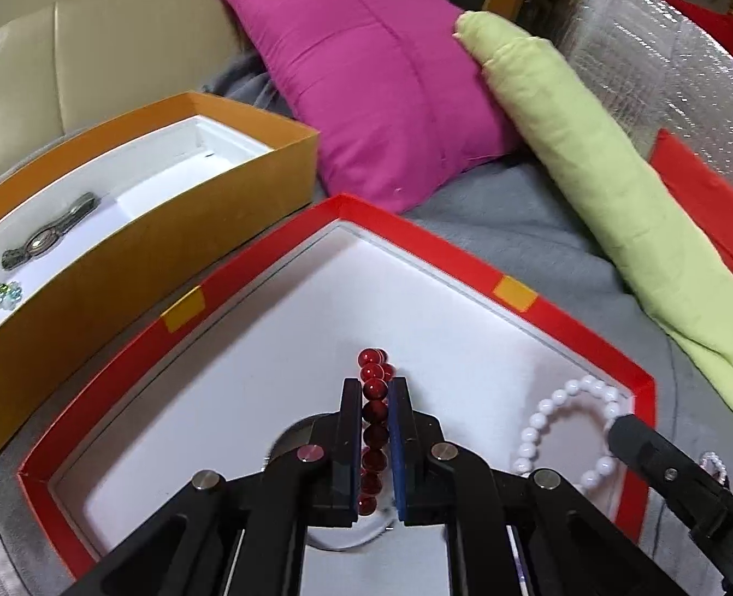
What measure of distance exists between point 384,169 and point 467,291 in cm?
12.0

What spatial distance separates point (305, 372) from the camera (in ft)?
0.537

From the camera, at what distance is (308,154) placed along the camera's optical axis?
0.221 m

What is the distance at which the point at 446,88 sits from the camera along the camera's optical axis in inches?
10.86

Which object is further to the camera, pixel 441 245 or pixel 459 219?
pixel 459 219

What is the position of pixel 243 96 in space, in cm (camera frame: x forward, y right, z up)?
(31.9, -14.2, 23.4)

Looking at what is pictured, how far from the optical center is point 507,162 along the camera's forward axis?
351 millimetres

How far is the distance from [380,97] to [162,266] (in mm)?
214

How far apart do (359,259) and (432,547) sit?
175 millimetres

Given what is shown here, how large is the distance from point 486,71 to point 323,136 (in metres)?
0.190

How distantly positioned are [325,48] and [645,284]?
0.399 metres

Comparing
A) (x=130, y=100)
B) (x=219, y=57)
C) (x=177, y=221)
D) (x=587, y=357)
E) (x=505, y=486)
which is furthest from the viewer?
(x=219, y=57)

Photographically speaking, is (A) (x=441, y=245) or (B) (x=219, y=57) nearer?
(A) (x=441, y=245)

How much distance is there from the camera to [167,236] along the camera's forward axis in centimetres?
15.7

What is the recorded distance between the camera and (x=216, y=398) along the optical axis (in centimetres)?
14.5

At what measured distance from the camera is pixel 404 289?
21.1 cm

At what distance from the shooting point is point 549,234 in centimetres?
31.2

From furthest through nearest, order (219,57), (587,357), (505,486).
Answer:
1. (219,57)
2. (587,357)
3. (505,486)

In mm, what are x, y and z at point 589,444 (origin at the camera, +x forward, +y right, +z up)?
(157, 136, -89)

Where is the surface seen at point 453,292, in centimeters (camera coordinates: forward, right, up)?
(21.6, 5.7, 0.4)

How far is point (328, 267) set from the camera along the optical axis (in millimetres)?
212

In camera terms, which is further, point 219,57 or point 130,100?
point 219,57

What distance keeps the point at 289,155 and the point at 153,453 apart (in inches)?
7.56
